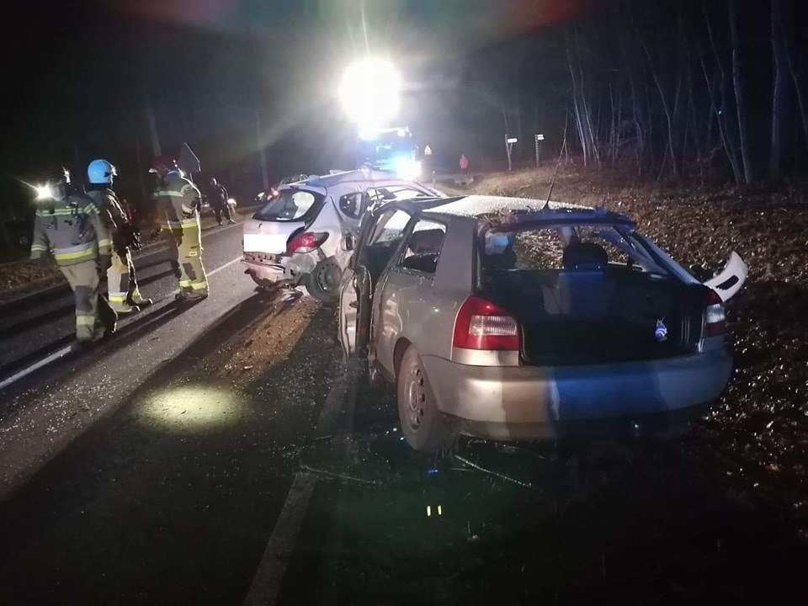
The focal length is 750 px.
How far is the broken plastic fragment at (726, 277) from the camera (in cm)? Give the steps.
Endpoints: (743, 260), (716, 292)
Real span ≈ 27.1 cm
Apparent span = √((743 − 716)² + (292 − 260)²) = 42 px
Distance from the camera = focal length × real span ÷ apparent span = 750 × 27.1 ÷ 42 = 483.9 cm
